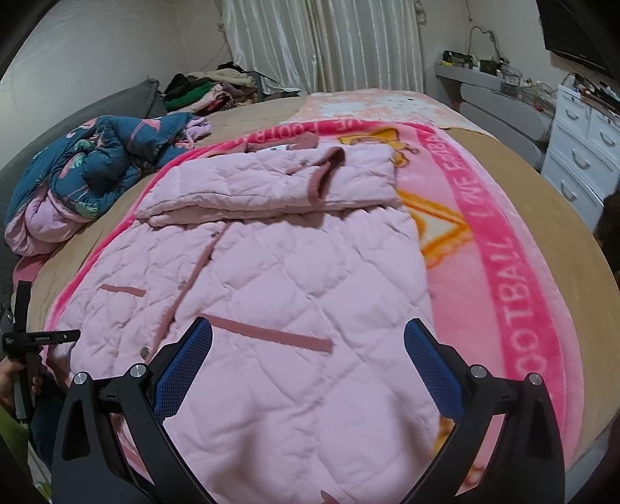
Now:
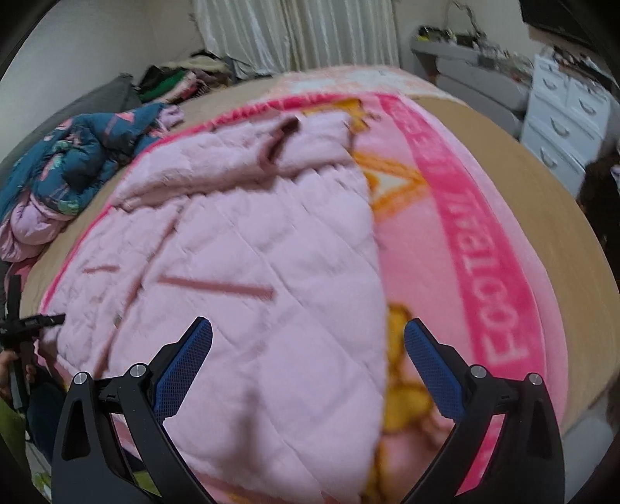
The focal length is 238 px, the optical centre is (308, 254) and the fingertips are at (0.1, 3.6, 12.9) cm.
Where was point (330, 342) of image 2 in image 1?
[390, 398]
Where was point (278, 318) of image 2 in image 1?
[339, 374]
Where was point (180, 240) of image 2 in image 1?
[217, 270]
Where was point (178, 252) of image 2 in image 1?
[217, 287]
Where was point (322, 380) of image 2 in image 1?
[383, 434]
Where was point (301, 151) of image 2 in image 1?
[349, 186]
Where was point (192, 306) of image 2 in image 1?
[238, 352]
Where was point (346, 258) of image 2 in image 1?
[405, 312]
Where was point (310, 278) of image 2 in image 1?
[369, 331]
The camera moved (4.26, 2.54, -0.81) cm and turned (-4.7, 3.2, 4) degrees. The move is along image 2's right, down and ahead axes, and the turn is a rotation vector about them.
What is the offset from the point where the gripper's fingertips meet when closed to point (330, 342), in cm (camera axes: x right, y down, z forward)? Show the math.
In image 1: (390, 398)
Lens distortion: too large to triangulate
Depth by eye ≈ 15.8 cm
Right of the camera ≈ 1.5 cm
Down from the camera ≈ 6.2 cm
From the fingertips = (right, down, depth) − fingertips = (1.5, 6.2, 15.8) − (0.1, 3.6, 12.9) = (1.4, 2.6, 2.9) cm
Between the fingers? no
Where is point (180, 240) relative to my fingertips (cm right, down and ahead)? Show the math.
In image 1: (217, 270)
Lens distortion: too large to triangulate
Depth by eye ≈ 27.4 cm
Right of the camera ≈ -16.4 cm
Down from the camera ≈ -1.9 cm
From the fingertips = (right, down, depth) − fingertips = (-16.4, -1.9, 27.4) − (0.1, 3.6, 12.9) = (-16.5, -5.5, 14.5) cm
Between the fingers? no
